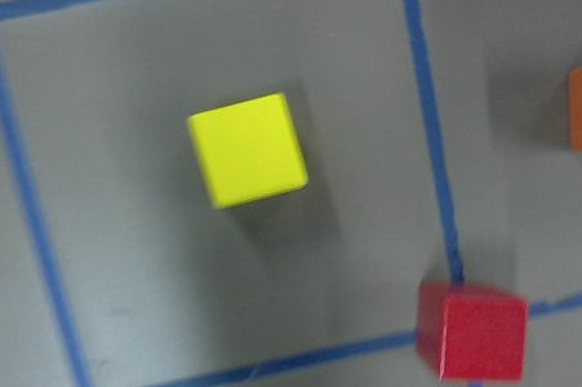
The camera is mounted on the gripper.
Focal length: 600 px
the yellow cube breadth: 51 millimetres.
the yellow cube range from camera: 309 millimetres.
